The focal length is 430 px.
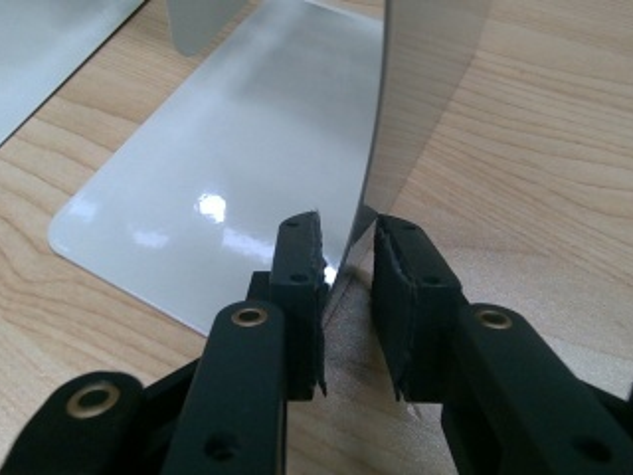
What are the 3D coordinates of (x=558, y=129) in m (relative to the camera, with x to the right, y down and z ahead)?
(0.079, -0.035, 0.141)

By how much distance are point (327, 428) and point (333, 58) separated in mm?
128

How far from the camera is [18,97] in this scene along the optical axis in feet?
0.506

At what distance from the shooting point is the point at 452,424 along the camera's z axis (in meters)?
0.072

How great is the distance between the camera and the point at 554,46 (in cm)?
16.2

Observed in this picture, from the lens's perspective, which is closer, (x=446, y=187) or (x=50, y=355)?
(x=50, y=355)

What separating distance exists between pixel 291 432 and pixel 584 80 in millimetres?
153

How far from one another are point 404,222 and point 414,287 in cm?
2.5

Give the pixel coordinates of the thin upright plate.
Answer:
[418, 90]

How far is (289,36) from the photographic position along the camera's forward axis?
168 millimetres

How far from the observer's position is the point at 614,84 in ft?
0.497

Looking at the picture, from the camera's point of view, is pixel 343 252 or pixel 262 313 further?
pixel 343 252

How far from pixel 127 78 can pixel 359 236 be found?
117 mm

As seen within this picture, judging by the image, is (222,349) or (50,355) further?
(50,355)

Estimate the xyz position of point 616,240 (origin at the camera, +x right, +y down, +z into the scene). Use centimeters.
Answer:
(8.3, 0.1, 12.0)

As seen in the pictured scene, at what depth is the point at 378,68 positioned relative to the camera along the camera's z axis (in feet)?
0.519

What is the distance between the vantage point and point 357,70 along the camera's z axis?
15.8 cm

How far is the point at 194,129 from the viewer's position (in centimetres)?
14.4
